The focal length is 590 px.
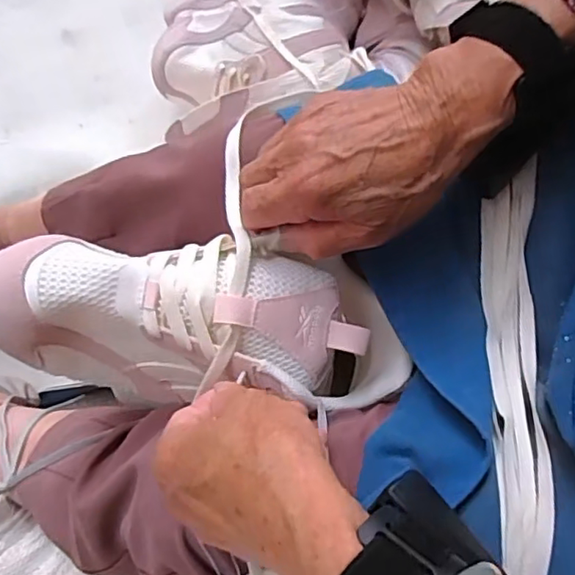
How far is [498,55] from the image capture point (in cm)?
27.1

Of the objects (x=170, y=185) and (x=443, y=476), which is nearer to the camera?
(x=443, y=476)

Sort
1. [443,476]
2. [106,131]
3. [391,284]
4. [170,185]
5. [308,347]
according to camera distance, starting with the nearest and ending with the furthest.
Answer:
[443,476]
[308,347]
[391,284]
[170,185]
[106,131]

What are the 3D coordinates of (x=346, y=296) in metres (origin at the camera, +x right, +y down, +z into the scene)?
(0.040, 0.007, 0.388)

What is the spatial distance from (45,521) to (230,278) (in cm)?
24.2

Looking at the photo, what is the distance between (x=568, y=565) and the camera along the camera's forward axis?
10.38 inches

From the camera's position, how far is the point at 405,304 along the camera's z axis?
35.5cm

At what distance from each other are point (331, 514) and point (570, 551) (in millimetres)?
149

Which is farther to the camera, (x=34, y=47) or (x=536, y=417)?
(x=34, y=47)

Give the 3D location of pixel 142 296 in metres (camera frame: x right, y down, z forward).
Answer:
(-0.077, 0.006, 0.325)

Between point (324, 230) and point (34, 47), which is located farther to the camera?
point (34, 47)

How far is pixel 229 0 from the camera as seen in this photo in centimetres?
72.7

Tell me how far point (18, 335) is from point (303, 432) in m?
0.173

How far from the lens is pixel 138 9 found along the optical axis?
895 millimetres

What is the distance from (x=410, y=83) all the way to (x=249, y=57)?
16.85 inches

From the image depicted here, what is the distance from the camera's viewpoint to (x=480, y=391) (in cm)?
31.2

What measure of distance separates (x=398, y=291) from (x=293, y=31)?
16.85 inches

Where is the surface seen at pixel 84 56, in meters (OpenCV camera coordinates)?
(-0.275, -0.315, 0.855)

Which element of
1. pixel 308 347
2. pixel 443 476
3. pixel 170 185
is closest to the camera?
pixel 443 476

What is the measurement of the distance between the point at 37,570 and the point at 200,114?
49.2 centimetres

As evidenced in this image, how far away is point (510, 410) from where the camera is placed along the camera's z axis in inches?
12.20

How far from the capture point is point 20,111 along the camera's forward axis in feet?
2.690

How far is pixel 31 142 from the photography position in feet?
2.615
